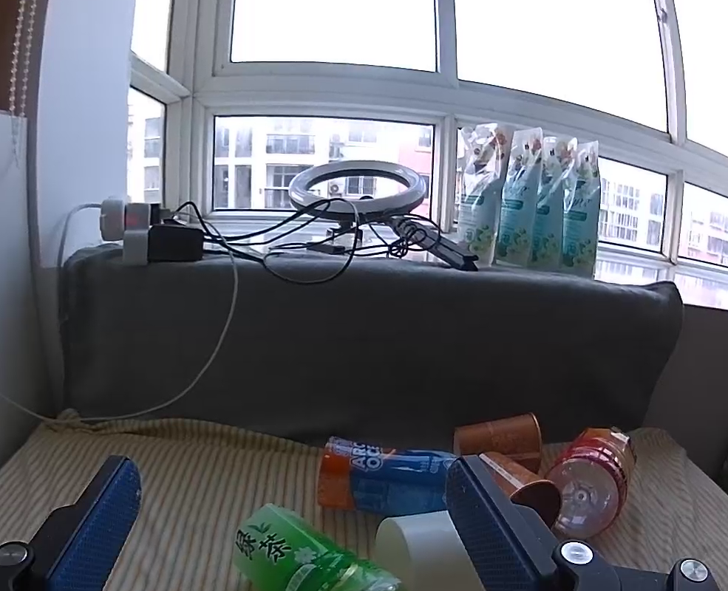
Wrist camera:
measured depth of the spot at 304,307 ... 49 cm
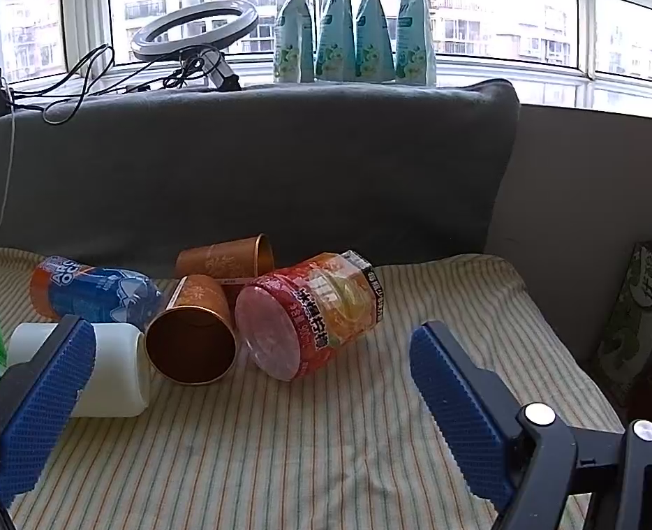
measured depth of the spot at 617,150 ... 48 cm
